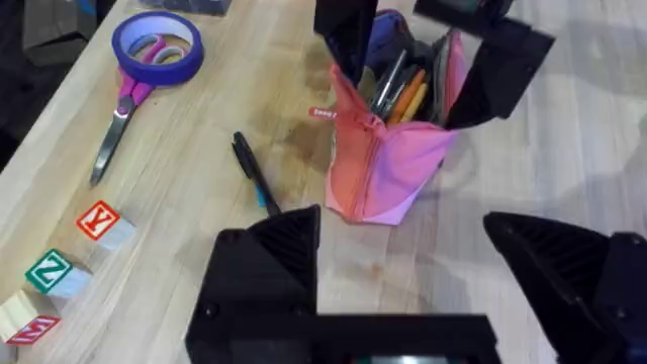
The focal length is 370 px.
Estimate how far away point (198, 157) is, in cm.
39.3
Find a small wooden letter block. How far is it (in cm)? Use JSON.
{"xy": [106, 228], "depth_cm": 32.6}
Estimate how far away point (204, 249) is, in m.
0.349
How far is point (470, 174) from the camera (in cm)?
38.4
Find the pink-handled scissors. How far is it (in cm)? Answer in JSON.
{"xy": [135, 90], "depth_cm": 42.0}
